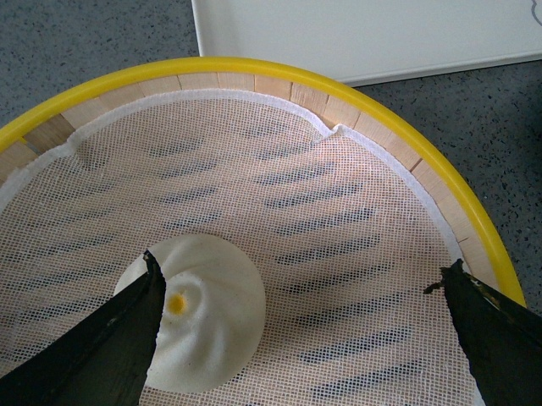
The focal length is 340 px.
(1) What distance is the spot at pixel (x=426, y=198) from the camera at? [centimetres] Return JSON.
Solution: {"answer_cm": 14.1}
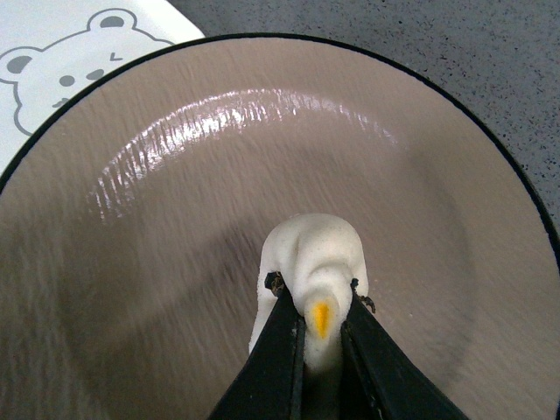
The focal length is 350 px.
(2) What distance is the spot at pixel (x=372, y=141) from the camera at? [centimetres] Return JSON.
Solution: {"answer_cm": 17.6}
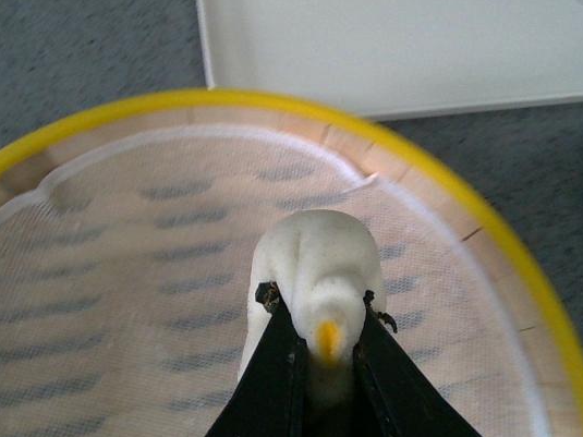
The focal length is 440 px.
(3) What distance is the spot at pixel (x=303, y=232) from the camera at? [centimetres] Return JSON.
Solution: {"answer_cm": 9.1}
